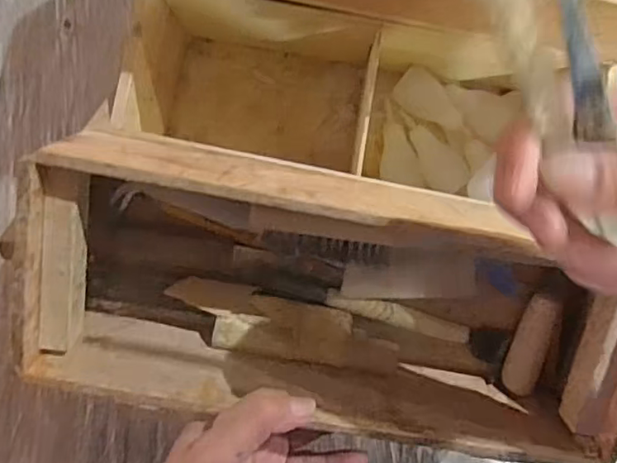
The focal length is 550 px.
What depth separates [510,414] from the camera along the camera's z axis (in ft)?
1.08

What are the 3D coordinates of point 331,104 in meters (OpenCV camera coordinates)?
(0.020, -0.105, 0.439)

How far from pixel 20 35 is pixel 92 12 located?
0.06 meters

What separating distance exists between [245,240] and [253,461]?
0.12 metres

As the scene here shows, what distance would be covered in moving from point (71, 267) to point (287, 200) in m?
0.11

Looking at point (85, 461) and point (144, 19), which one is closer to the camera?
point (144, 19)

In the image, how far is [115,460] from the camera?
1.465ft

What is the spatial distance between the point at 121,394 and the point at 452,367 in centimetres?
19.4

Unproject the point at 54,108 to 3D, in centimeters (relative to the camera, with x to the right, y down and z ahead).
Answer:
(-20.5, -10.2, 45.2)

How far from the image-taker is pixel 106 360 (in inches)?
11.79

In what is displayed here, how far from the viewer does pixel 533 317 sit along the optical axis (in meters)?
0.34

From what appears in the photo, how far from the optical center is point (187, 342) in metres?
0.33

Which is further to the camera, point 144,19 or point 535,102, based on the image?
point 144,19

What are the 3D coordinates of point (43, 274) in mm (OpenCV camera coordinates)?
(-126, 18, 278)

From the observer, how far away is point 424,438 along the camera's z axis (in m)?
0.29

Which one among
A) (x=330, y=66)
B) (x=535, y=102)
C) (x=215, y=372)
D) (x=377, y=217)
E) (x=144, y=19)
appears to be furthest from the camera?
(x=330, y=66)

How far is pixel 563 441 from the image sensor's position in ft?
1.02

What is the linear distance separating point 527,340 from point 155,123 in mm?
292

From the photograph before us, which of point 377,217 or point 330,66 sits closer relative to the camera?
point 377,217

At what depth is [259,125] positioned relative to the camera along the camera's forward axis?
0.44 metres

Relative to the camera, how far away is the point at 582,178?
0.17 meters

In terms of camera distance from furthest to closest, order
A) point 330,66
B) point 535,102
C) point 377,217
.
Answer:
point 330,66 → point 377,217 → point 535,102

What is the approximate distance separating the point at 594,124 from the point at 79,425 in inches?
16.51
